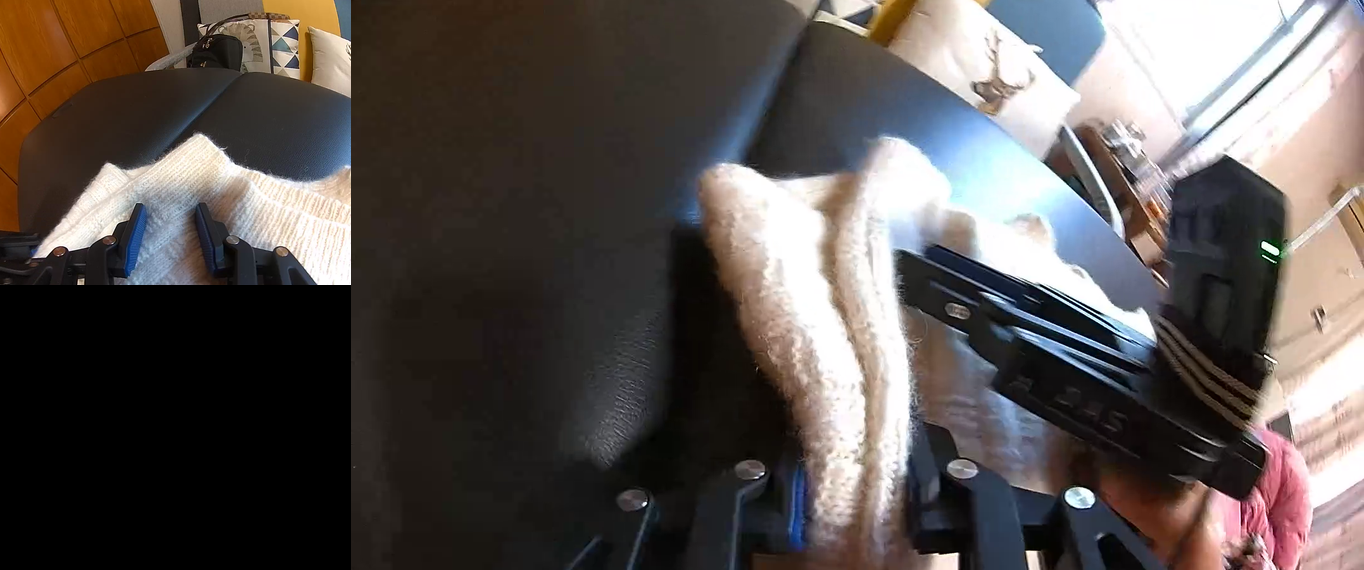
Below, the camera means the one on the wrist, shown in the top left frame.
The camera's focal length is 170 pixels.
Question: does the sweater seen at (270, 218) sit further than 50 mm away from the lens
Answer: yes

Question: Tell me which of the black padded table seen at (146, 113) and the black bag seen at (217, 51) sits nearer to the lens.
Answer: the black padded table

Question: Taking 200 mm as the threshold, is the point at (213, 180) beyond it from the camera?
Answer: no

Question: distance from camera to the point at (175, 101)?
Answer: 327 mm

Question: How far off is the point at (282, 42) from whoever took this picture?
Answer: 504 mm

